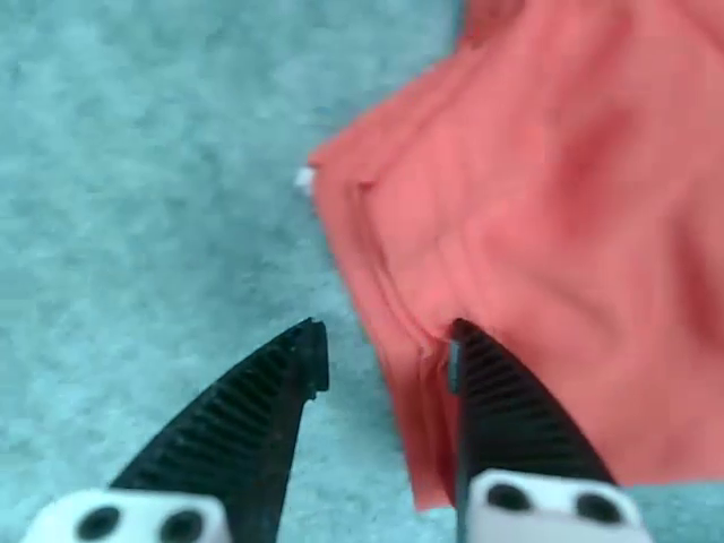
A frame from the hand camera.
**Which has the larger depth value, the spot at (x=27, y=412) or the spot at (x=270, y=420)?**
the spot at (x=27, y=412)

**Which has the larger depth value, the spot at (x=198, y=373) or the spot at (x=517, y=368)?**
the spot at (x=198, y=373)

**distance camera the spot at (x=518, y=494)**
3.1 inches

**distance from camera to the spot at (x=507, y=419)?**
3.8 inches

**how far apart the spot at (x=270, y=420) and the spot at (x=198, y=373)**
2.1 inches

